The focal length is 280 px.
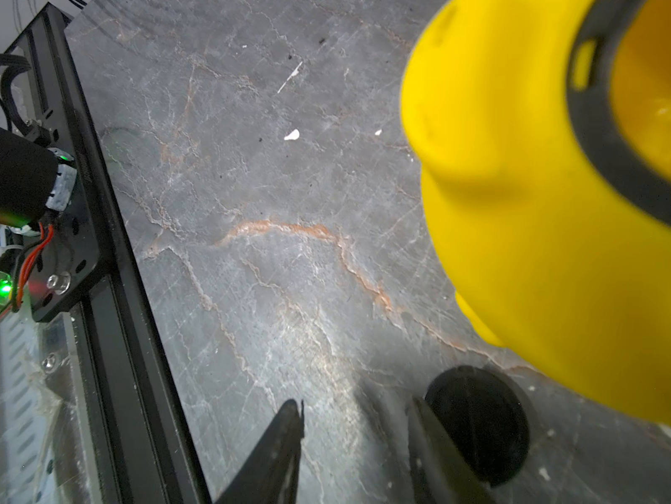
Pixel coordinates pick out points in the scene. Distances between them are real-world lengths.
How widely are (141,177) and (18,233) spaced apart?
0.101 metres

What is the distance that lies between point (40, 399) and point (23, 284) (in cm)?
7.5

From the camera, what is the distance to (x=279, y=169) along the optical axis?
177mm

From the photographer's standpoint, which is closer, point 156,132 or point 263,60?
point 263,60

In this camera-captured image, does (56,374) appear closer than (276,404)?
No

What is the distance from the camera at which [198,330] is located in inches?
6.67

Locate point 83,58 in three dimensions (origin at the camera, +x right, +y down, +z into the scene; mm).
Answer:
(-270, -194, 318)

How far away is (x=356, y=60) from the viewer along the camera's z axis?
0.577 ft

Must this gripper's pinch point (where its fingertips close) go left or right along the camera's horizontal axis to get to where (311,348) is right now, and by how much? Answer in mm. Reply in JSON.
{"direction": "left", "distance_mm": 18}

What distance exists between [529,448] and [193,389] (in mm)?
161

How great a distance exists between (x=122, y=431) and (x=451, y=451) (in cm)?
18.9

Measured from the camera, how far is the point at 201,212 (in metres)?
0.193

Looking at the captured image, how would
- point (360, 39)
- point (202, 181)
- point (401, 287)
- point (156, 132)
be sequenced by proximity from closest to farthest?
point (401, 287)
point (360, 39)
point (202, 181)
point (156, 132)

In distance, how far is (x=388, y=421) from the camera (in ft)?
0.391

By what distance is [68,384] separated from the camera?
192 mm

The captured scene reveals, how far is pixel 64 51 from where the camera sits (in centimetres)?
33.7

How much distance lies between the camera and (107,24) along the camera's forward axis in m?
0.318

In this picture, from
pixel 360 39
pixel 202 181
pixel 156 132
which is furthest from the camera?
pixel 156 132

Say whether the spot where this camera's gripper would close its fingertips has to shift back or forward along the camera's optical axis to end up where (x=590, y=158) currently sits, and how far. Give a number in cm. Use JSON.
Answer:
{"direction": "back", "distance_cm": 5.7}

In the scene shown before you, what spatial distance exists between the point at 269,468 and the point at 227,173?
0.169 metres

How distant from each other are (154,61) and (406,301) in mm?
298

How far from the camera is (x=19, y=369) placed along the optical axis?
0.704 ft

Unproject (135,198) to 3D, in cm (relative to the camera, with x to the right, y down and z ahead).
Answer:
(-15.1, -3.8, 22.3)

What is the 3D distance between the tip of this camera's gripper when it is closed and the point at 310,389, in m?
0.045

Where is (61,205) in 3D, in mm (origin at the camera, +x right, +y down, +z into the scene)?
(-210, -34, 230)

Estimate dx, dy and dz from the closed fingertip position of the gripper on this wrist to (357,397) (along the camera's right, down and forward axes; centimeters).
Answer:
(0.4, 1.0, 3.1)
